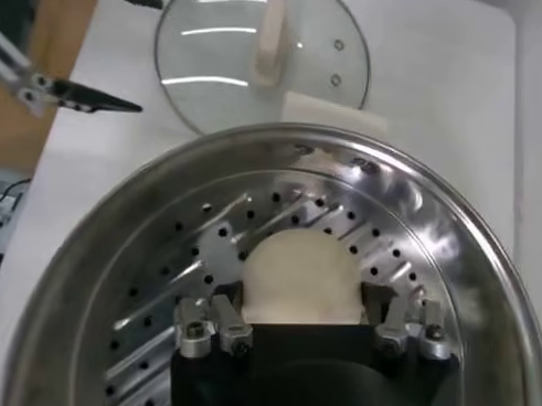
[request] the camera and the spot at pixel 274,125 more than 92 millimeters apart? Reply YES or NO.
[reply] YES
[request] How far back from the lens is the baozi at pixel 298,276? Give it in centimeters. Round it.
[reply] 22
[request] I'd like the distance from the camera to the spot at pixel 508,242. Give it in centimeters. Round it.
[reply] 46
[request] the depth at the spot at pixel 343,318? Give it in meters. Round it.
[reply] 0.21
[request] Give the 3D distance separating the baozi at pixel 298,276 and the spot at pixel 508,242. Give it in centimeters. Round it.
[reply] 38
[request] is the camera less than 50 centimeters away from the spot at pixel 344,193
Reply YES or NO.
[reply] YES
